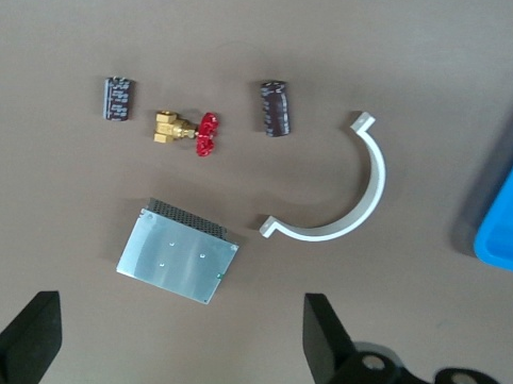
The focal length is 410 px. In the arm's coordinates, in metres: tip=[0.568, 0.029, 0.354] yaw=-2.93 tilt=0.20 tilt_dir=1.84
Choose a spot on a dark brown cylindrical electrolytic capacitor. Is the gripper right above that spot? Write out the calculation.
Dark brown cylindrical electrolytic capacitor: pixel (274, 90)
Where the gripper would land: (195, 133)
Gap right in the image ≈ 0.091 m
Gap up in the image ≈ 0.048 m
Image right, in the arm's axes = (cos(yaw), sin(yaw)) = (cos(-2.93), sin(-2.93)) = (-0.978, -0.210)
Image up, in the arm's axes = (-sin(yaw), cos(yaw)) = (0.210, -0.978)
Move = gap right × image right + gap up × image up = 0.091 × (-0.978, -0.210) + 0.048 × (0.210, -0.978) = (-0.079, -0.066) m
New position = tip + move = (0.568, 0.029) + (-0.079, -0.066) = (0.489, -0.037) m
Length of the move = √((-0.079)² + (-0.066)²) = 0.103 m
Lined up (within 0.02 m)? 0.103 ≥ 0.02, so no
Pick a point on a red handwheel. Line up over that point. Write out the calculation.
Red handwheel: pixel (210, 122)
Where the gripper would land: (195, 133)
Gap right in the image ≈ 0.017 m
Gap up in the image ≈ 0.015 m
Image right, in the arm's axes = (cos(yaw), sin(yaw)) = (cos(-2.93), sin(-2.93)) = (-0.978, -0.210)
Image up, in the arm's axes = (-sin(yaw), cos(yaw)) = (0.210, -0.978)
Move = gap right × image right + gap up × image up = 0.017 × (-0.978, -0.210) + 0.015 × (0.210, -0.978) = (-0.013, -0.018) m
New position = tip + move = (0.568, 0.029) + (-0.013, -0.018) = (0.555, 0.011) m
Length of the move = √((-0.013)² + (-0.018)²) = 0.022 m
Lined up before the move (within 0.02 m)? 0.022 ≥ 0.02, so no
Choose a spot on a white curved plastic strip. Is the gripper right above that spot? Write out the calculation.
White curved plastic strip: pixel (345, 224)
Where the gripper would land: (195, 133)
Gap right in the image ≈ 0.189 m
Gap up in the image ≈ -0.126 m
Image right, in the arm's axes = (cos(yaw), sin(yaw)) = (cos(-2.93), sin(-2.93)) = (-0.978, -0.210)
Image up, in the arm's axes = (-sin(yaw), cos(yaw)) = (0.210, -0.978)
Move = gap right × image right + gap up × image up = 0.189 × (-0.978, -0.210) + (-0.126) × (0.210, -0.978) = (-0.211, 0.084) m
New position = tip + move = (0.568, 0.029) + (-0.211, 0.084) = (0.357, 0.113) m
Length of the move = √((-0.211)² + 0.084²) = 0.227 m
Lined up (within 0.02 m)? 0.227 ≥ 0.02, so no
